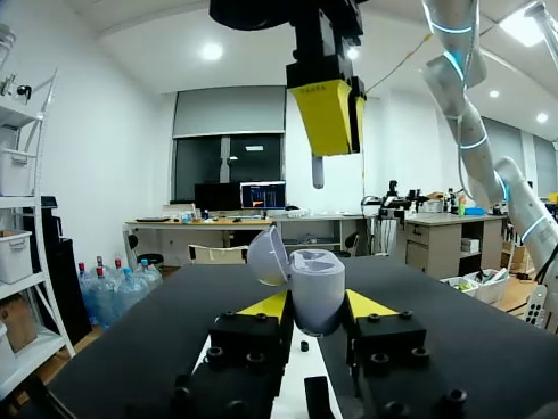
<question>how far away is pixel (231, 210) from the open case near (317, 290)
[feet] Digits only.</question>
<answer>9</answer>
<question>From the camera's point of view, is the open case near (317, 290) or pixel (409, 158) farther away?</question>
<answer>pixel (409, 158)</answer>
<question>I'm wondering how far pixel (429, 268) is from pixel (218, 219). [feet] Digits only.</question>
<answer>7</answer>
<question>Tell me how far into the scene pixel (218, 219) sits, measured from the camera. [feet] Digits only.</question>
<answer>9</answer>
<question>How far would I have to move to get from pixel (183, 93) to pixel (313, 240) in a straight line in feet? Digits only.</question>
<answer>9</answer>
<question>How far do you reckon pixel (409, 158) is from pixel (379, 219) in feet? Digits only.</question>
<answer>4</answer>
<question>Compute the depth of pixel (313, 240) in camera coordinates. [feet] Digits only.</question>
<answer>9</answer>
